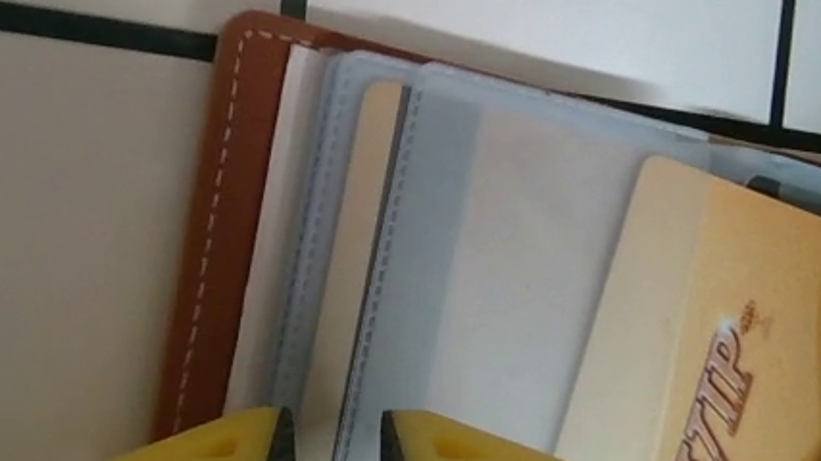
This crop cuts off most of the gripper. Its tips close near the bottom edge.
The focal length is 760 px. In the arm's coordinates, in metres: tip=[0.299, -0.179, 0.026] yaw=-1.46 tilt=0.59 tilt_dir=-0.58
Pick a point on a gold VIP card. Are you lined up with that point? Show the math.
Gold VIP card: pixel (743, 315)
Going straight down, the gripper lands at: (313, 422)
Gap right in the picture: about 0.071 m
Gap up in the picture: about 0.009 m
Picture right, in the arm's axes = (cos(yaw), sin(yaw)) = (cos(-1.46), sin(-1.46)) = (0.111, -0.994)
Picture up, in the arm's axes = (-sin(yaw), cos(yaw)) = (0.994, 0.111)
Move = gap right * picture right + gap up * picture up = 0.071 * (0.111, -0.994) + 0.009 * (0.994, 0.111) = (0.017, -0.070) m
New position = tip + move = (0.299, -0.179) + (0.017, -0.070) = (0.316, -0.249) m
Distance to move = sqrt(0.017^2 + (-0.070)^2) = 0.072 m
Lined up (within 0.02 m)? 0.072 >= 0.02, so no
